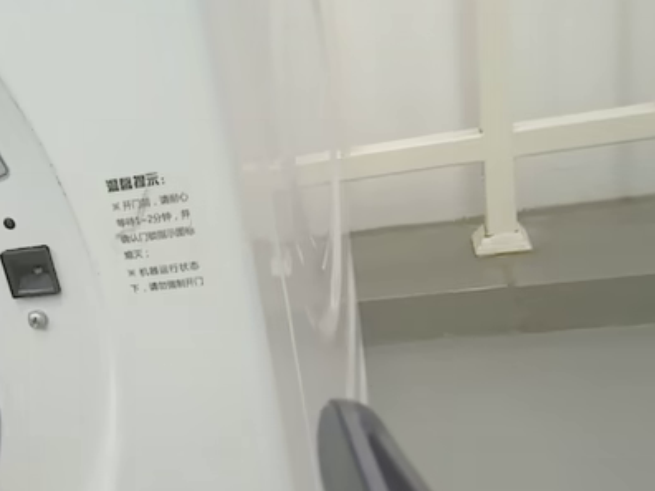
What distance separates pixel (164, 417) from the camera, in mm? I'd say 323 millimeters.
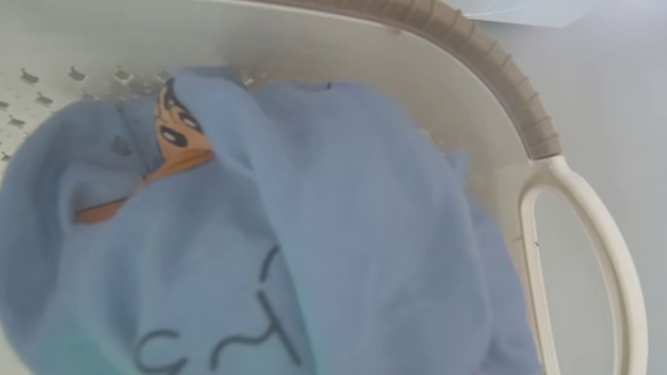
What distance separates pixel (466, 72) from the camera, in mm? I'd say 139 millimeters.
